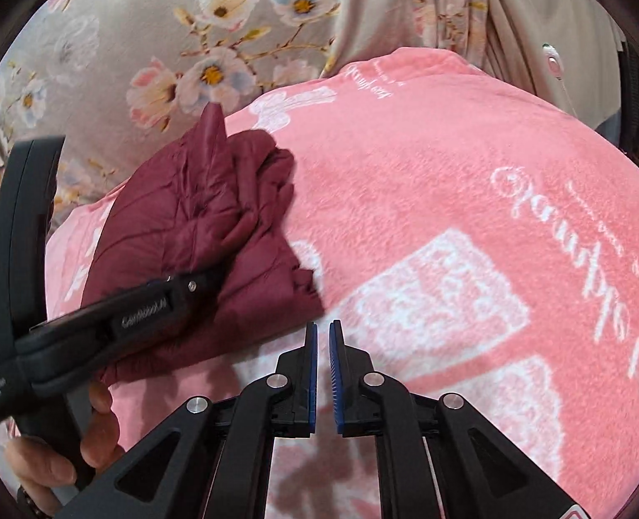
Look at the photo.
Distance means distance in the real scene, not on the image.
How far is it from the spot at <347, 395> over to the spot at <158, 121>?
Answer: 31.8 in or so.
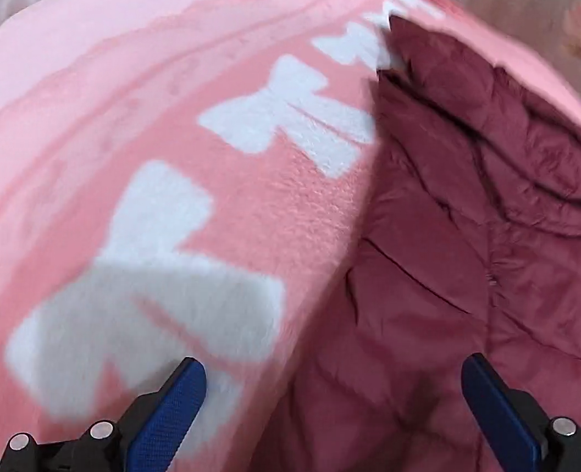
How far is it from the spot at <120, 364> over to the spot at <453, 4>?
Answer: 28.6 in or so.
